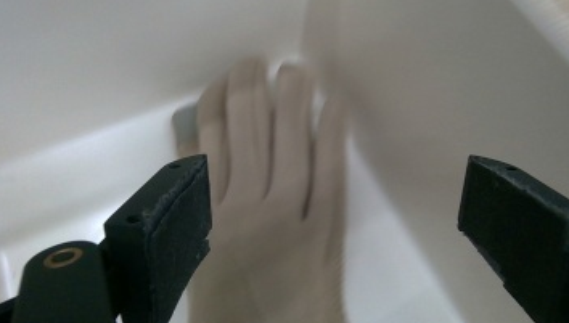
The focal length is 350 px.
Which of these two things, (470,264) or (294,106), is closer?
(470,264)

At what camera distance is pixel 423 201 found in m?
0.21

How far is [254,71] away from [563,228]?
0.690ft

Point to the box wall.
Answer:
(415,82)

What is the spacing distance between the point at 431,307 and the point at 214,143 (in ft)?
0.56

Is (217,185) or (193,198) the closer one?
(193,198)

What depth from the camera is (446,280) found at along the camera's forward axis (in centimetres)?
20.7

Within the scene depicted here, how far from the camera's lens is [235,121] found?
237 millimetres

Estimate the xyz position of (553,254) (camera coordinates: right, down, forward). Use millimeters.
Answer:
(54, 19, 66)

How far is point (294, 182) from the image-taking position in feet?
0.75

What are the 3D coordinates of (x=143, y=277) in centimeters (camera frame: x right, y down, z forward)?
(-2.7, 2.2, 6.8)

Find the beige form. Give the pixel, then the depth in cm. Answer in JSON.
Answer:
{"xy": [275, 187], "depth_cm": 22.7}

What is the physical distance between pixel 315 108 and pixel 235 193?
82mm

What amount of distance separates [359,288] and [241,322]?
2.82 inches

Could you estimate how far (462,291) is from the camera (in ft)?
0.66

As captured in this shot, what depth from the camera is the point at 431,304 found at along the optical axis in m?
0.21

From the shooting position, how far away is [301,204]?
22.6 cm

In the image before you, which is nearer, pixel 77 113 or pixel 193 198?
pixel 193 198

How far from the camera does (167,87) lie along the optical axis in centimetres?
23.1
